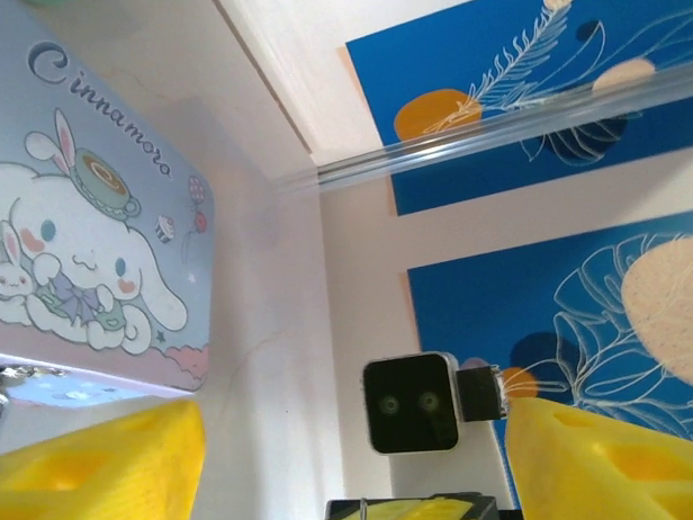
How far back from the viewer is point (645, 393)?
0.624 metres

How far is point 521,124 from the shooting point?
2.704 ft

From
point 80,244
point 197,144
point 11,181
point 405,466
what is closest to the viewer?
point 11,181

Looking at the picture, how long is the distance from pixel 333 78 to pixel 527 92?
352mm

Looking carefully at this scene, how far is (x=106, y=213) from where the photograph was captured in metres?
0.186

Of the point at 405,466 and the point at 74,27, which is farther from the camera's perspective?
the point at 74,27

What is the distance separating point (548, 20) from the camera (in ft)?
2.167

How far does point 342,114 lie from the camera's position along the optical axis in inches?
30.91

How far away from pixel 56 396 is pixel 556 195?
0.783 metres

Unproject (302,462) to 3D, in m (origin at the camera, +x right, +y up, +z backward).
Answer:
(-0.050, -0.226, -0.494)

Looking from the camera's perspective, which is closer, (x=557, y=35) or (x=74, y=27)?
(x=74, y=27)

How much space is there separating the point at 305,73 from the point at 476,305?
18.37 inches

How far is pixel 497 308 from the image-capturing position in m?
0.725

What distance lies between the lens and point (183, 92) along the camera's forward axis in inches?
16.58

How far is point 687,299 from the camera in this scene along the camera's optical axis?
0.655 m

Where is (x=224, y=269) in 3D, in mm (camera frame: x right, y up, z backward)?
(-116, -9, -422)

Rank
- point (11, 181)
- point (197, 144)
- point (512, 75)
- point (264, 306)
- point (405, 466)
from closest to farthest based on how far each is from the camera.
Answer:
point (11, 181) → point (405, 466) → point (197, 144) → point (264, 306) → point (512, 75)

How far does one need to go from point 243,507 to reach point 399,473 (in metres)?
0.225

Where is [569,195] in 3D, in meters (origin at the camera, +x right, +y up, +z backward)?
(0.390, 0.113, -0.768)

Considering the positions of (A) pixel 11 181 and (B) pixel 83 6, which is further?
(B) pixel 83 6

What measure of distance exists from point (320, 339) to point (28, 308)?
1.704 ft

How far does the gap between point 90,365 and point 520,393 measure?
0.638 m

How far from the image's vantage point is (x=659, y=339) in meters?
0.645
